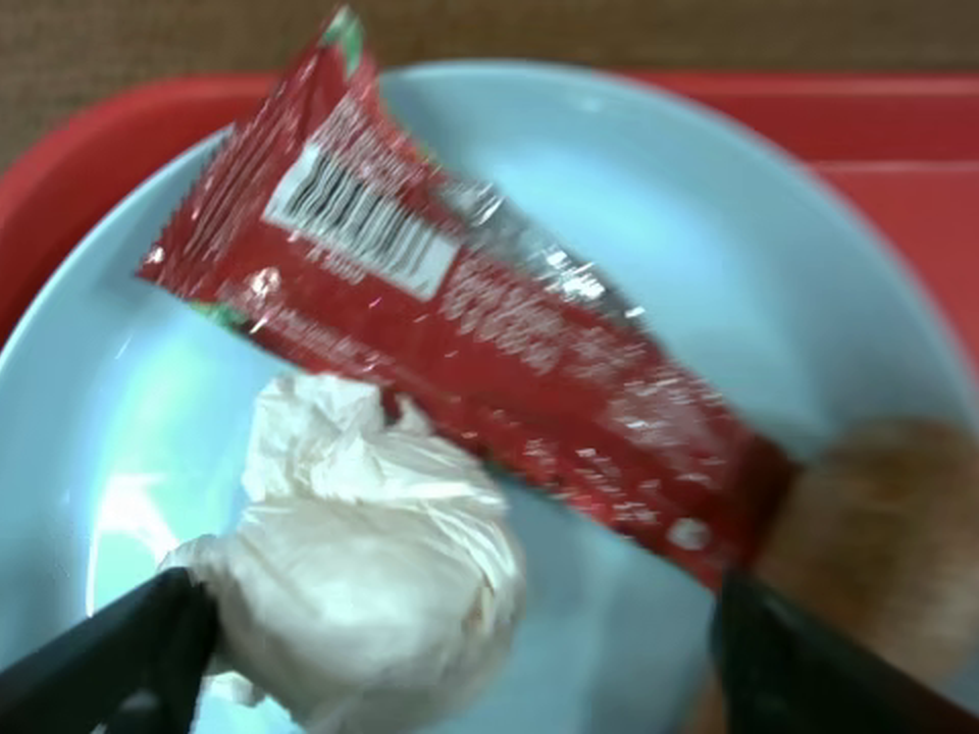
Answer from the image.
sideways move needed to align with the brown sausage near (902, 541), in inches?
right 2.8
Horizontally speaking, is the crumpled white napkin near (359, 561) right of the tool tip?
no
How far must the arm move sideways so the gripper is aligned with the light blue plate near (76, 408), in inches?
left 2.7
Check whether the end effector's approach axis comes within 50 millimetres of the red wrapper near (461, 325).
yes
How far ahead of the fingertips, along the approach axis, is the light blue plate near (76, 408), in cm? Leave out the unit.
3.2
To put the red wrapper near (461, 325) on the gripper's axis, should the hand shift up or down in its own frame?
up
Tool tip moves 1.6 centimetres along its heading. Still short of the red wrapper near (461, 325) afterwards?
yes
